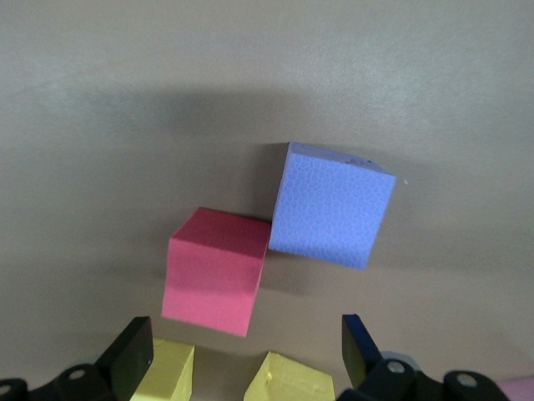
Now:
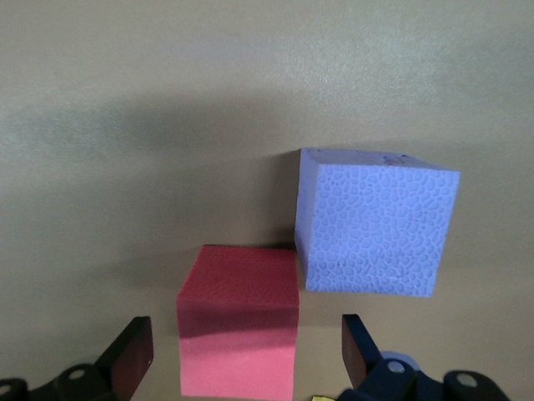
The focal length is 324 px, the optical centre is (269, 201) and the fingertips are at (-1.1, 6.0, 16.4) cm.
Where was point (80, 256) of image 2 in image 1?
[100, 202]
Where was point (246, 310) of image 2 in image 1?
[221, 256]
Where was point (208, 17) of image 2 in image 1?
[233, 26]
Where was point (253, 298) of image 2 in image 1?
[228, 248]
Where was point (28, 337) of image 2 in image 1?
[46, 258]
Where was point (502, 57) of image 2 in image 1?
[461, 96]
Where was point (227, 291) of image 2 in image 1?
[209, 241]
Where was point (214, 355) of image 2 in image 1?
[191, 288]
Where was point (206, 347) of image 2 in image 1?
[186, 281]
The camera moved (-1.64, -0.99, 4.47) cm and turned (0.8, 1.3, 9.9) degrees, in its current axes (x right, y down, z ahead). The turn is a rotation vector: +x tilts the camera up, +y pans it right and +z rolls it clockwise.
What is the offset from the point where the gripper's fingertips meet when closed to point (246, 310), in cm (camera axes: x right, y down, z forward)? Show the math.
Match in image 1: (221, 256)
Lens distortion: small
With the camera's turn undone = (221, 256) rotated by (-0.8, -1.3, -9.9) degrees = (224, 269)
Shift in y = 269 - 310 = -41 px
Pixels from centre = 269 - 201 = 68 px
Depth = (focal length * move down - pixels from centre * move ahead) / shift = (324 * (-0.99) - 68 * 4.47) / (-41) = (-320.76 - 303.96) / (-41) = -624.72 / (-41) = 15.2 cm
Right of the camera = (x - centre x) * depth / focal length = (246 - 269) * 15.2 / 324 = -1.1 cm
Down from the camera = (y - centre y) * depth / focal length = (310 - 201) * 15.2 / 324 = 5.1 cm
Offset = (right, down, depth) - fingertips = (-1.1, 5.1, 15.2) - (-1.1, 6.0, 16.4) = (0.0, -0.9, -1.2) cm
Would closing now pinch that exact spot? yes
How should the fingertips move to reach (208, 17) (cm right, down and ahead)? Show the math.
Match in image 1: (233, 26)
Lens distortion: small
With the camera's turn undone = (233, 26) rotated by (-0.8, -1.3, -9.9) degrees = (197, 40)
Shift in y = 40 - 17 = 23 px
Pixels from centre = 40 - 201 = -161 px
Depth = (focal length * move down - pixels from centre * move ahead) / shift = (324 * (-0.99) - (-161) * 4.47) / 23 = (-320.76 - (-719.67)) / 23 = 398.91 / 23 = 17.3 cm
Right of the camera = (x - centre x) * depth / focal length = (208 - 269) * 17.3 / 324 = -3.3 cm
Down from the camera = (y - centre y) * depth / focal length = (17 - 201) * 17.3 / 324 = -9.8 cm
Offset = (right, down, depth) - fingertips = (-3.3, -9.8, 17.3) - (-1.1, 6.0, 16.4) = (-2.2, -15.8, 0.9) cm
Would closing now pinch that exact spot? no
